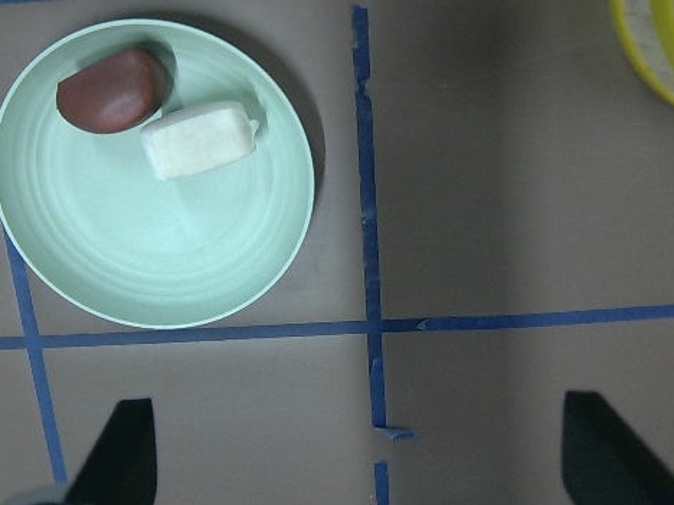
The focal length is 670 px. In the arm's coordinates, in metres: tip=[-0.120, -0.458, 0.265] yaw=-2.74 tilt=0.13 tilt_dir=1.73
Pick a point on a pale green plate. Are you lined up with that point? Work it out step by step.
Pale green plate: pixel (149, 252)
Going straight down, the gripper lands at: (337, 162)
Gap right in the image ≈ -0.125 m
Gap up in the image ≈ -0.060 m
Image right, in the arm's axes = (cos(yaw), sin(yaw)) = (cos(-2.74), sin(-2.74)) = (-0.920, -0.391)
Image up, in the arm's axes = (-sin(yaw), cos(yaw)) = (0.391, -0.920)
Move = gap right × image right + gap up × image up = -0.125 × (-0.920, -0.391) + (-0.060) × (0.391, -0.920) = (0.092, 0.104) m
New position = tip + move = (-0.120, -0.458) + (0.092, 0.104) = (-0.028, -0.354) m
Distance to move = √(0.092² + 0.104²) = 0.139 m
Lined up (within 0.02 m)? 0.139 ≥ 0.02, so no
